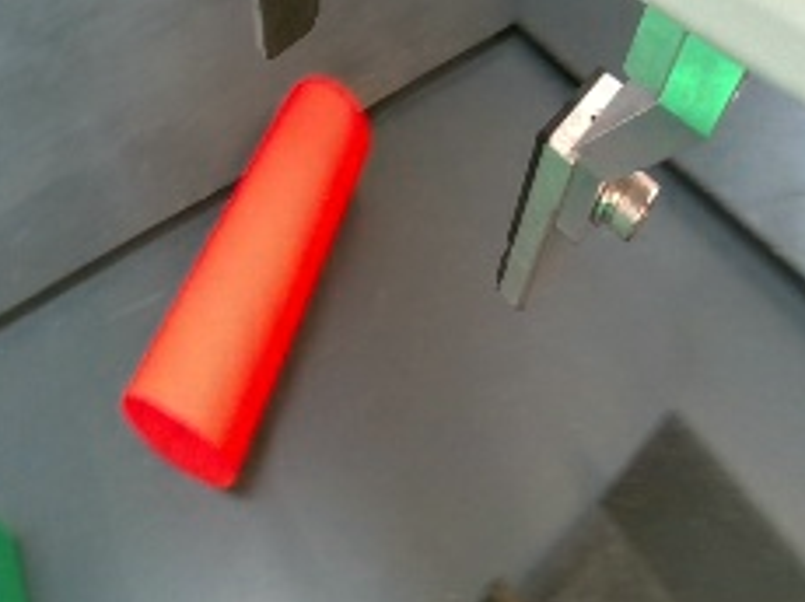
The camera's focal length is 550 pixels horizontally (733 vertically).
* **the cylinder est. width:** 4.6 centimetres
